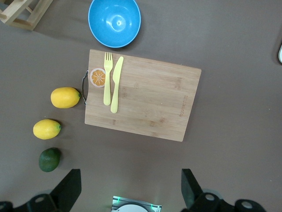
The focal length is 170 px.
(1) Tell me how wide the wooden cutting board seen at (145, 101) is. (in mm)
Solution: Maybe 324 mm.
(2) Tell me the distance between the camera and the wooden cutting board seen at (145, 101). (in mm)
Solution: I'd estimate 528 mm.
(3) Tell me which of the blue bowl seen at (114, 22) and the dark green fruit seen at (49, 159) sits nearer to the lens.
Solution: the blue bowl
